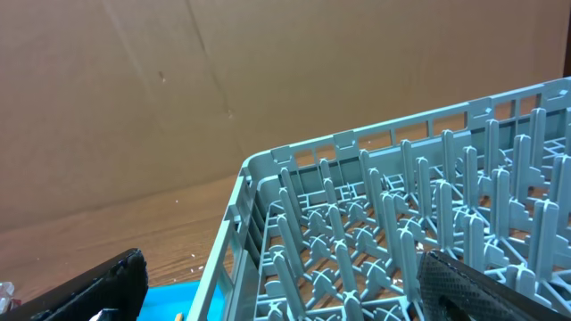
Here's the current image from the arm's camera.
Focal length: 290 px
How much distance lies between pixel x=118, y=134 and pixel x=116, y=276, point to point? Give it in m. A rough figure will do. 0.64m.
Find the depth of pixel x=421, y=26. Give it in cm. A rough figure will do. 53cm.
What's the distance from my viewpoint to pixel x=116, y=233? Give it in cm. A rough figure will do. 56cm.
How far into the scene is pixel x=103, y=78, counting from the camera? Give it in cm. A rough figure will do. 58cm.
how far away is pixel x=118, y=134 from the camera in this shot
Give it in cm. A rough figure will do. 63cm.
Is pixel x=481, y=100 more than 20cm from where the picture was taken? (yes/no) Yes.
